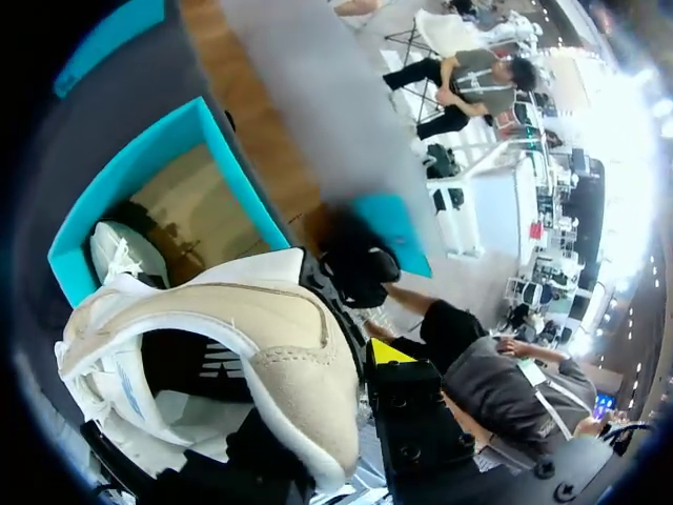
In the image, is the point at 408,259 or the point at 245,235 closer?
the point at 245,235

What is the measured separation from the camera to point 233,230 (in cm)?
33.0

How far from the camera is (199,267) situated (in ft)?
1.003

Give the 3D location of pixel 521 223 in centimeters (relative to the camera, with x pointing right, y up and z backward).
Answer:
(65.0, 13.5, -66.2)

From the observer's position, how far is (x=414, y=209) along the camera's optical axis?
73.9 centimetres

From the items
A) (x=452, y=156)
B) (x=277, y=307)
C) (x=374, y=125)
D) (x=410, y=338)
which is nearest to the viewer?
(x=277, y=307)

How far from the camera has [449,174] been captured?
4.154 ft

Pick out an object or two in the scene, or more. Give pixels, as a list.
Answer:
- shoe (210, 337)
- shoebox (241, 185)

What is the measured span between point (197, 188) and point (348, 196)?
2.460ft

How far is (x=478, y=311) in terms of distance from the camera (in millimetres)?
2983

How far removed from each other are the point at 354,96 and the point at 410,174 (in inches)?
11.77

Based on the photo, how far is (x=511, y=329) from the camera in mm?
3818

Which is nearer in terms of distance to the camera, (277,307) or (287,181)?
(277,307)

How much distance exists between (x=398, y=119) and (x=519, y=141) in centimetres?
392.0

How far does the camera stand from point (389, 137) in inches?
22.66

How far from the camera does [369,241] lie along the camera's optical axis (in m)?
1.106

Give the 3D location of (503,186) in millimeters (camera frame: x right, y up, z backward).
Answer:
(569, 271, -660)

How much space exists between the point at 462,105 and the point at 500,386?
4.860ft
